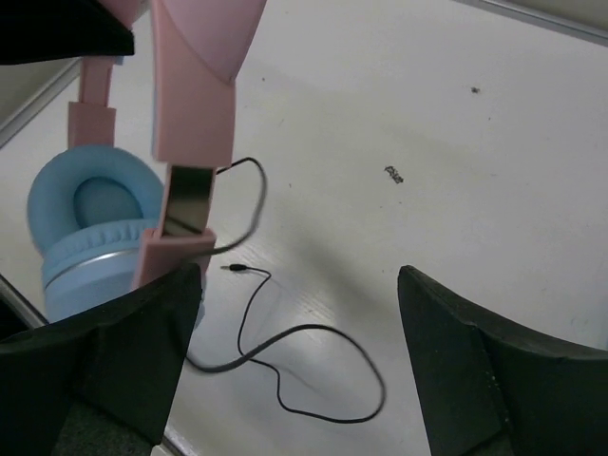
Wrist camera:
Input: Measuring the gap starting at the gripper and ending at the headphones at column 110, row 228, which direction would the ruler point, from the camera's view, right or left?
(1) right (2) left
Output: (2)
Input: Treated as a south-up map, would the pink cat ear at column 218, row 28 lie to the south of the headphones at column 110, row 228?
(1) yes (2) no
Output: (1)
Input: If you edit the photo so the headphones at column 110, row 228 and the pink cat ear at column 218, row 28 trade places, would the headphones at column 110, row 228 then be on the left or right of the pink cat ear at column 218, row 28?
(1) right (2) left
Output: (1)
